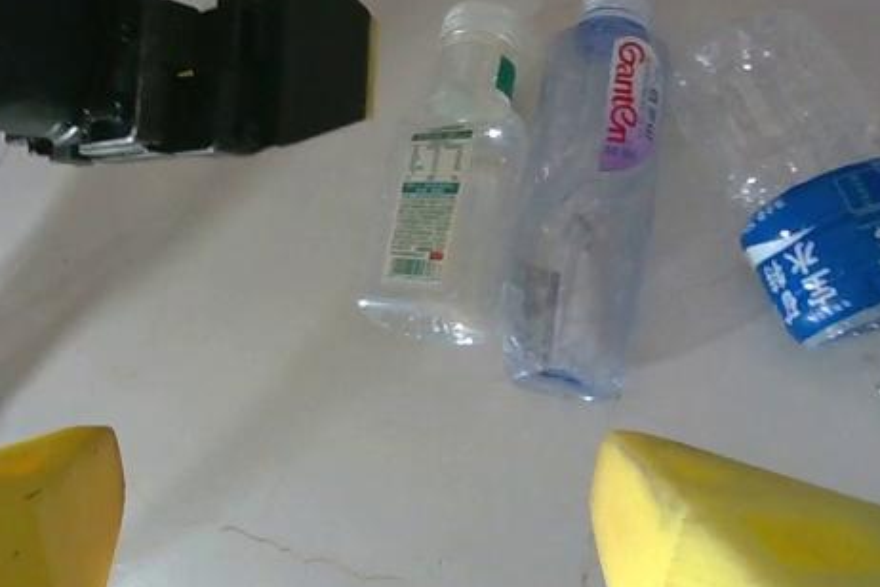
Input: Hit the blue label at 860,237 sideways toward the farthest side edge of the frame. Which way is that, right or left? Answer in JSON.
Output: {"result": "left"}
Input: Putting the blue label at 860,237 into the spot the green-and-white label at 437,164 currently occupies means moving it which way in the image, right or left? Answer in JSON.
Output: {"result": "left"}
